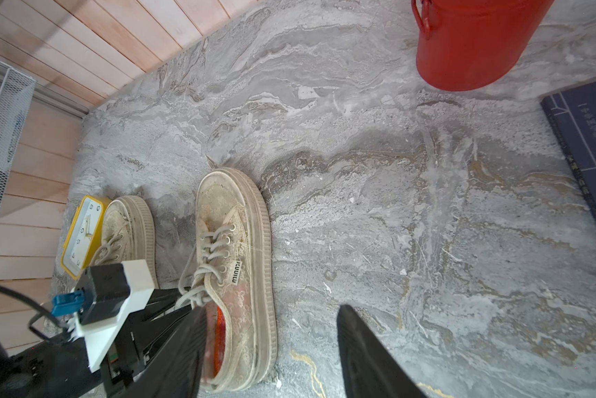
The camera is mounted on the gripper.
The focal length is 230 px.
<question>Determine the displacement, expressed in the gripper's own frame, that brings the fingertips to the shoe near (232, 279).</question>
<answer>Left by 48 millimetres, down by 114 millimetres, forward by 127 millimetres.</answer>
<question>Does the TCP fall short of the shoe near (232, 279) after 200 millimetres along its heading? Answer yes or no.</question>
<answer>No.</answer>
